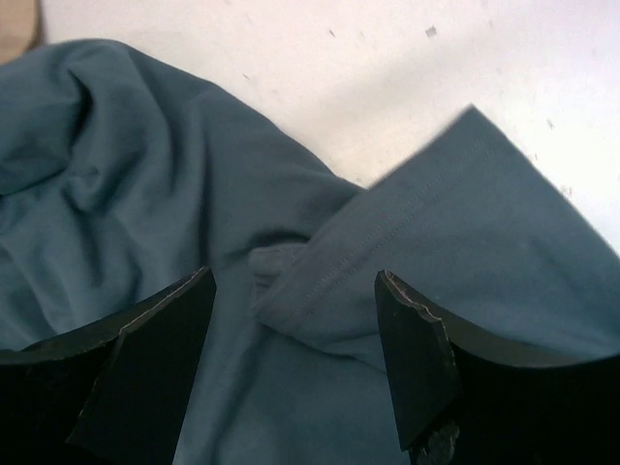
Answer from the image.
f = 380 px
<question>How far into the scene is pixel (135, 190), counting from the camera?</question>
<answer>Pixel (135, 190) sits about 20 centimeters away.</answer>
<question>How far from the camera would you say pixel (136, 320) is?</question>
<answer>It's roughly 9 centimeters from the lens.</answer>
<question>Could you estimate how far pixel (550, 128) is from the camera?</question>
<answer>Maybe 17 centimeters.</answer>
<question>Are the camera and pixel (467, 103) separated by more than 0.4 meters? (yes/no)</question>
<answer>no</answer>
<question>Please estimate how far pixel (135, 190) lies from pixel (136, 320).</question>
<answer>Roughly 12 centimeters.</answer>
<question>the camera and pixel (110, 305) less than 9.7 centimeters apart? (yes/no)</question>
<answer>no</answer>
